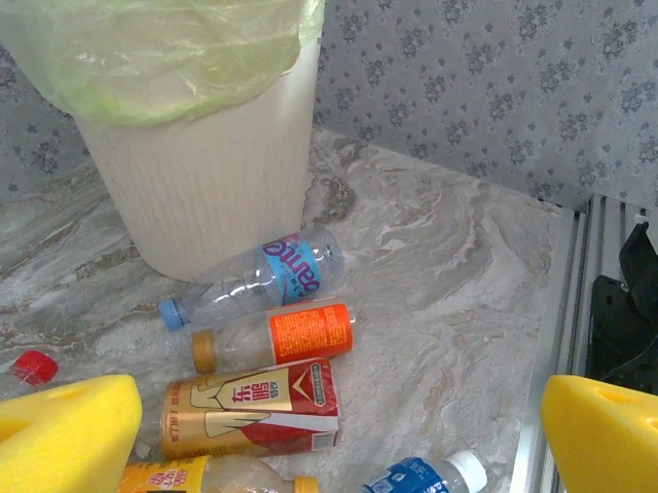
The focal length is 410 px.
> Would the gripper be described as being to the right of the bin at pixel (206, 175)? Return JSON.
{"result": true}
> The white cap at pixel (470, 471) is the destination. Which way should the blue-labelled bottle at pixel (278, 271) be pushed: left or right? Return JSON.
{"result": "right"}
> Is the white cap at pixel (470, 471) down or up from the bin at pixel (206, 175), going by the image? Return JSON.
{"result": "down"}
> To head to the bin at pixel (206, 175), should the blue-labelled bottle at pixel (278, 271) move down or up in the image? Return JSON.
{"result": "up"}
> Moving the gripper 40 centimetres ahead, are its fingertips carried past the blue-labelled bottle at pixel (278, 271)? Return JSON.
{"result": true}
